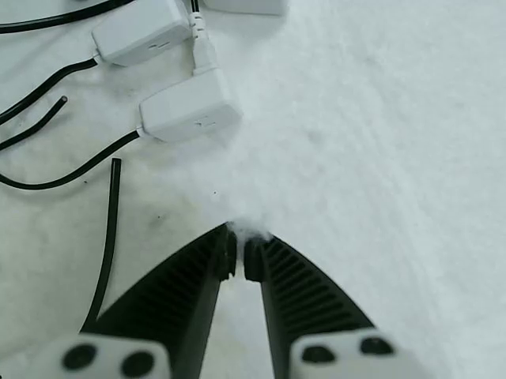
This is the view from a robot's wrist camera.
Is the white socket block at x=199, y=106's width under 1.2 cm?
no
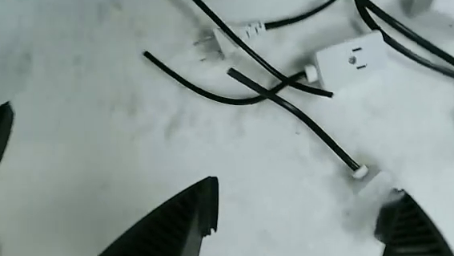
Is the plug at x=342, y=65's width under 5 cm?
yes
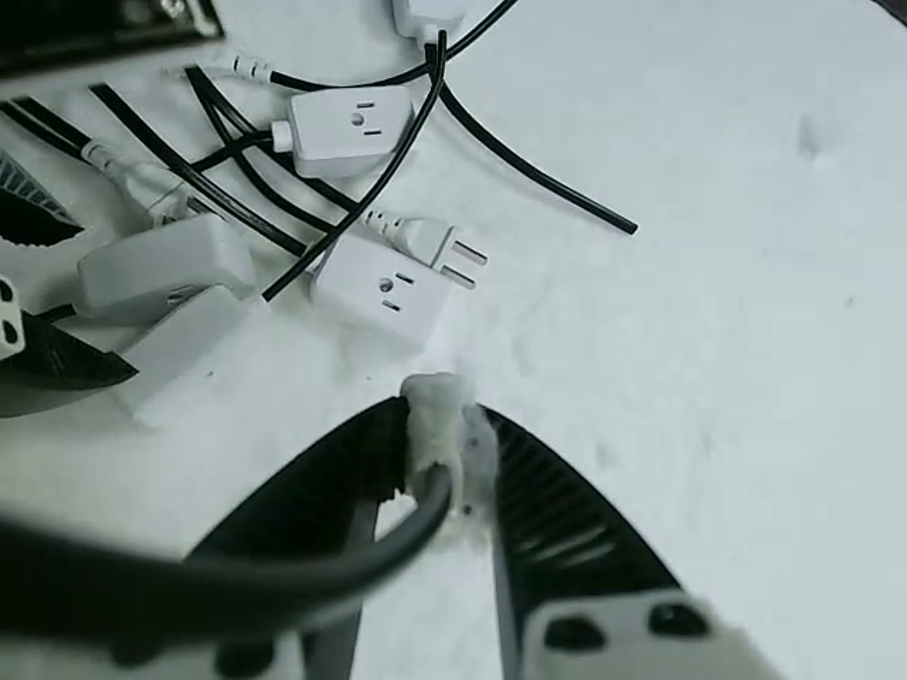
Is the white plug at x=342, y=133's width under 6 cm?
yes
